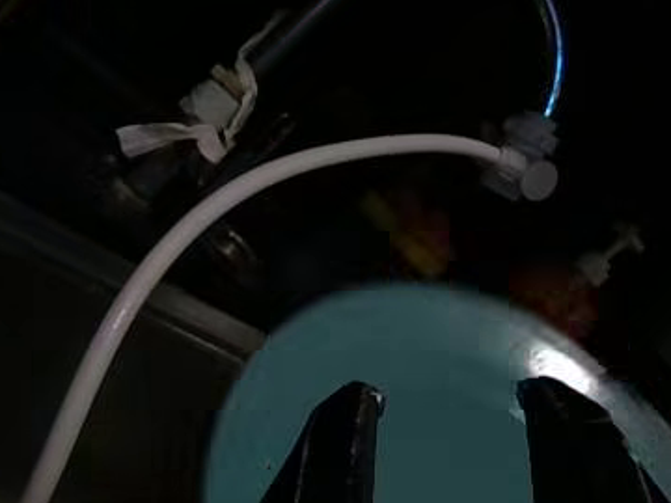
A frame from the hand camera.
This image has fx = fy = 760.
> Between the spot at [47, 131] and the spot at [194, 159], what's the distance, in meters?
Approximately 0.082 meters.
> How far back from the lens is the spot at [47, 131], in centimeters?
Somewhere near 44.4 centimeters.
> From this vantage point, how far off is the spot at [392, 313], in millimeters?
Depth: 215 millimeters.
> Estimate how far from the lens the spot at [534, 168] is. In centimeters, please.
Its depth is about 48.4 centimeters.
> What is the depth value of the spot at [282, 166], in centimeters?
Its depth is about 36.9 centimeters.
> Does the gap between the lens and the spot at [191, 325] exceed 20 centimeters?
yes
